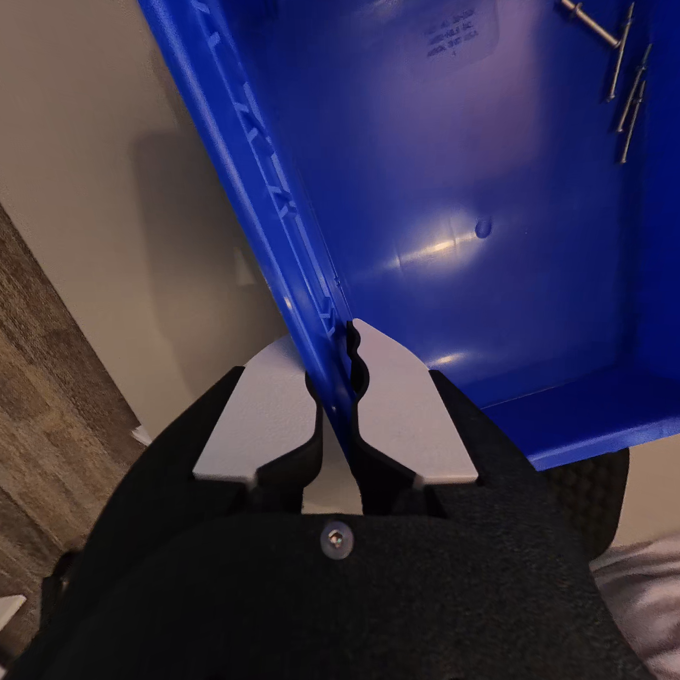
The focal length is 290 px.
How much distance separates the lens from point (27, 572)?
139.0cm

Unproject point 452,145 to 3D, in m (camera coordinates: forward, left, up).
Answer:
(0.153, -0.061, 0.104)

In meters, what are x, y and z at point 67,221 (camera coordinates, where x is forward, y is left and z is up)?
(0.164, 0.156, 0.068)

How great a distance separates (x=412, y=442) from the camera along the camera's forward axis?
0.071 metres

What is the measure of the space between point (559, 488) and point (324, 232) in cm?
26.8

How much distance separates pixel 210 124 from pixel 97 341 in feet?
0.616

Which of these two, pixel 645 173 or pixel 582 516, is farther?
pixel 582 516

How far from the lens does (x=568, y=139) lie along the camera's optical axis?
6.03 inches

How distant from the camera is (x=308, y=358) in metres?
0.095

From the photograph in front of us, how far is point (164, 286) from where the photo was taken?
17.9 cm

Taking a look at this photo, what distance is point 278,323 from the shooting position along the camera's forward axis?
0.191m

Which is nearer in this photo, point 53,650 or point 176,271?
point 53,650

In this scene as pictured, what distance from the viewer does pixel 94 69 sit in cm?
13.9

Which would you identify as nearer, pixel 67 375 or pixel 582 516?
pixel 582 516

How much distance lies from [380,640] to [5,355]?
4.814ft

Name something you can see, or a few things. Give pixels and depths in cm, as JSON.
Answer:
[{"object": "screws", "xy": [633, 92], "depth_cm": 14.4}, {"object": "blue bin", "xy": [478, 294], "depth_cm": 18.4}]

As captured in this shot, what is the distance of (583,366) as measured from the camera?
20.4cm

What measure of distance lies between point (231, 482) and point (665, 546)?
0.573 metres
